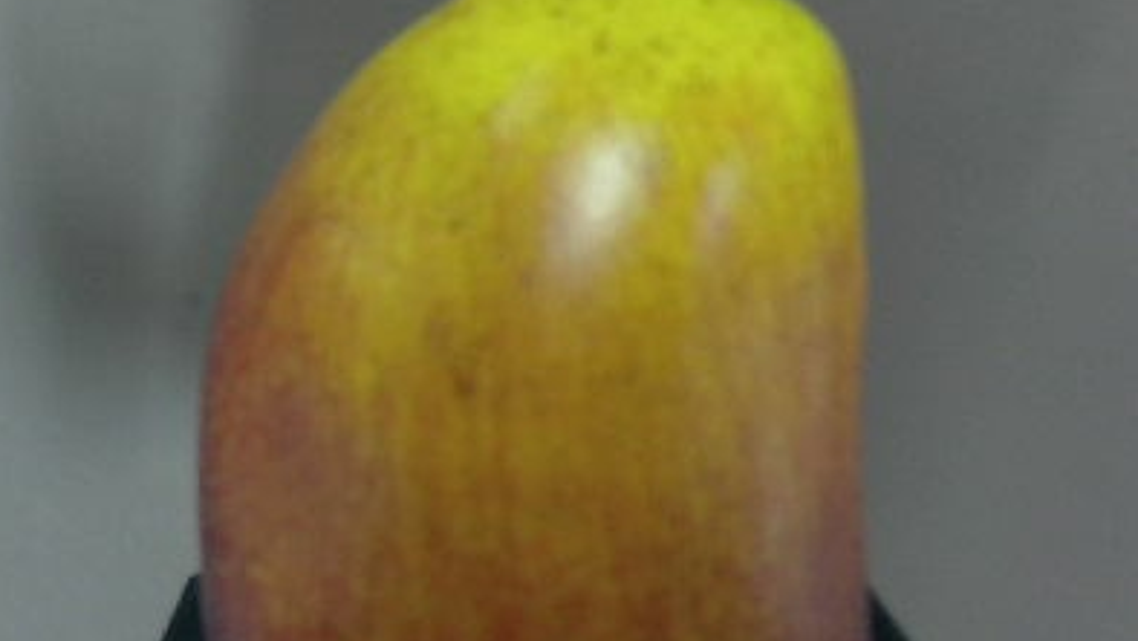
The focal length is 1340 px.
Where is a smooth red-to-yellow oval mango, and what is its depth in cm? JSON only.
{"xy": [535, 567], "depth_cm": 11.5}
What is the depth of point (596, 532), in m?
0.12
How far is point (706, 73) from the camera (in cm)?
12.0
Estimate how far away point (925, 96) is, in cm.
17.9
